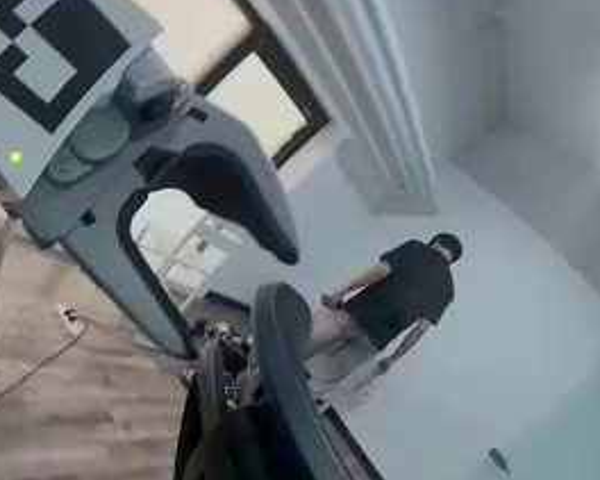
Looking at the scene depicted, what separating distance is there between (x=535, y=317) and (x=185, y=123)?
9.454 ft

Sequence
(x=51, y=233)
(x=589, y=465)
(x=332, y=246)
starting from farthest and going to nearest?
(x=332, y=246)
(x=589, y=465)
(x=51, y=233)

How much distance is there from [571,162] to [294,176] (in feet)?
7.503

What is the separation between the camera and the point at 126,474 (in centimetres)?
101.9

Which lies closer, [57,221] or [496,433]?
[57,221]

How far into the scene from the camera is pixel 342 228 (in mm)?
3255

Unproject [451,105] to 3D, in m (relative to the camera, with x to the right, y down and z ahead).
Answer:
(1.190, -1.150, 2.785)

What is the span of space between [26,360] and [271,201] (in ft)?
5.009

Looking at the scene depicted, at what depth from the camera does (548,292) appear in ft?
7.639

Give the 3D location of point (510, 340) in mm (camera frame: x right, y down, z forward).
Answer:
(1619, 674, 2303)

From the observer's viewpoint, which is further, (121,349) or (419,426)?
(419,426)

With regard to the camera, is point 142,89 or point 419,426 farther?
point 419,426

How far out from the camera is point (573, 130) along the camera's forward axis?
2.326m

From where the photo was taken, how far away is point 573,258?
234.9cm

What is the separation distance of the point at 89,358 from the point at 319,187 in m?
2.015

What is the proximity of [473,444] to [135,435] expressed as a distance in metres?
2.328

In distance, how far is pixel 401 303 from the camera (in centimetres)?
192.1

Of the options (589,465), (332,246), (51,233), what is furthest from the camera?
(332,246)

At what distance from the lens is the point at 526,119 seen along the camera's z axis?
2.759m

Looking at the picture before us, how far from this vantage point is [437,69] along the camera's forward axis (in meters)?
2.487

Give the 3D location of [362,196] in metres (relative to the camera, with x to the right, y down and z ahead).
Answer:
(0.545, -0.391, 3.141)

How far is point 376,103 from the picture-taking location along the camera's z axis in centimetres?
228.6

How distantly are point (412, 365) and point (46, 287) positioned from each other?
2.551 metres
